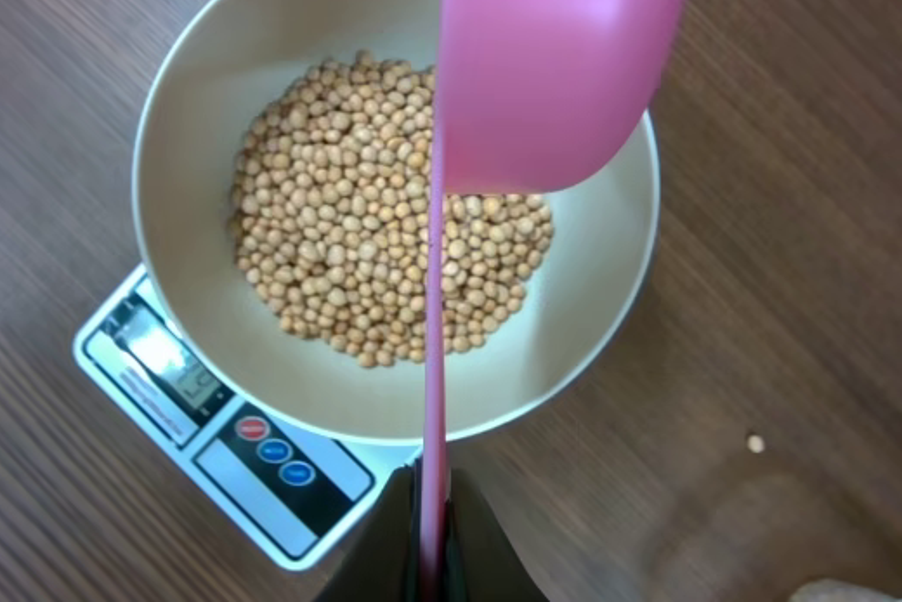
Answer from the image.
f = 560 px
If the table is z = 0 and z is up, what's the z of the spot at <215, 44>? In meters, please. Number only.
0.092
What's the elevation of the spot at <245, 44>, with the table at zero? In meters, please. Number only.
0.083
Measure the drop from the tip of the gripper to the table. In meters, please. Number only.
0.181
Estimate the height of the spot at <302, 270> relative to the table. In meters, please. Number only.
0.056
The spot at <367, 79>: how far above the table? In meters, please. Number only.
0.054
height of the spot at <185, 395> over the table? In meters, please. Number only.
0.017
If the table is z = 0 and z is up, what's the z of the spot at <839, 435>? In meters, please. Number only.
0.000
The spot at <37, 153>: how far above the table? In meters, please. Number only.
0.000
